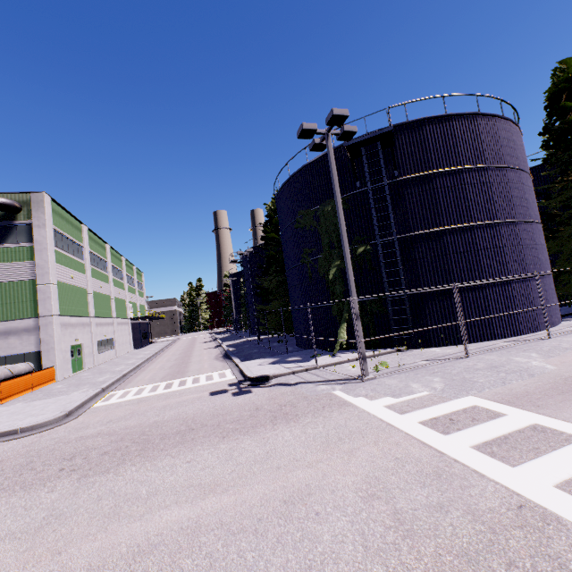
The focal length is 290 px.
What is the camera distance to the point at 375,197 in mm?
15688

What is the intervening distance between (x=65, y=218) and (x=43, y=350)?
41.2 feet

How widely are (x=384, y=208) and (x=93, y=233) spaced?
33535mm

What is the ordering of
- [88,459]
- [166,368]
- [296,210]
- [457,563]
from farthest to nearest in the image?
[166,368], [296,210], [88,459], [457,563]

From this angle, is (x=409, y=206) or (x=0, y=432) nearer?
(x=0, y=432)

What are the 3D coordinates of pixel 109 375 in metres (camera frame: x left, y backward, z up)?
(14.27, -23.12, -7.26)

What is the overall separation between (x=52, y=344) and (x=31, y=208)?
10.9 meters

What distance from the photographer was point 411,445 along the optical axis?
19.4ft

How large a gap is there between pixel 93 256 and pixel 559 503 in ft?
131

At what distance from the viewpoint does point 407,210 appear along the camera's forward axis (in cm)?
1542

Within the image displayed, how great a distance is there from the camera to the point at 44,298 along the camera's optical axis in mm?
22203

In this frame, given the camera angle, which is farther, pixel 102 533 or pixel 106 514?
pixel 106 514

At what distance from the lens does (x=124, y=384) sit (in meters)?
17.4

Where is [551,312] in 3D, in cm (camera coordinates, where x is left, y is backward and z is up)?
(-1484, -1596, -147)

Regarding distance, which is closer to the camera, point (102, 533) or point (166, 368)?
point (102, 533)

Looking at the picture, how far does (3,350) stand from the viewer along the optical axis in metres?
21.3

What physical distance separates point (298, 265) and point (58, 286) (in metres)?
20.4

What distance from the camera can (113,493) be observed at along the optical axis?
5.69 metres

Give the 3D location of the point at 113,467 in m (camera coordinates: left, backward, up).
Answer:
(4.08, -6.79, -4.31)

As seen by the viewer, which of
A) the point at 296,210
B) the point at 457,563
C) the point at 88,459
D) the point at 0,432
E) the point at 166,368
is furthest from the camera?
the point at 166,368

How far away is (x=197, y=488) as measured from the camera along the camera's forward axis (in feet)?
17.9

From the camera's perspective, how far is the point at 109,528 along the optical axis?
4680mm

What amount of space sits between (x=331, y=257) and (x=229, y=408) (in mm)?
10739
